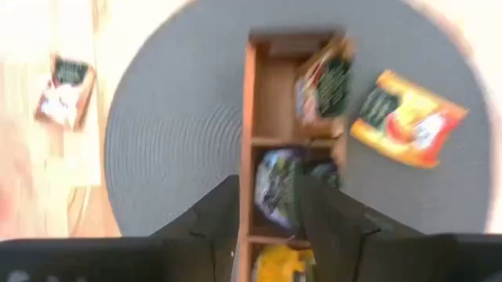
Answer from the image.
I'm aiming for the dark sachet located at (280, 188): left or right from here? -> Right
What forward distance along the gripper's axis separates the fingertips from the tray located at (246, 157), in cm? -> 9.0 cm
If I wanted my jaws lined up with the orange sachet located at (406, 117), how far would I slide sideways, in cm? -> 12.7 cm to the right
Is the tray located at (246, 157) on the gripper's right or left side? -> Left
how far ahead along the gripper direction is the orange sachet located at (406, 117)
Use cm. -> 11.9 cm
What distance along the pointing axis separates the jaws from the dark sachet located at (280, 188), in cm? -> 7.2 cm
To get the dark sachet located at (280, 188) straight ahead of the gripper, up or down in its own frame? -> Down
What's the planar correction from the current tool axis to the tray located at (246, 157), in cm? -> 1.2 cm to the left, 2.6 cm down
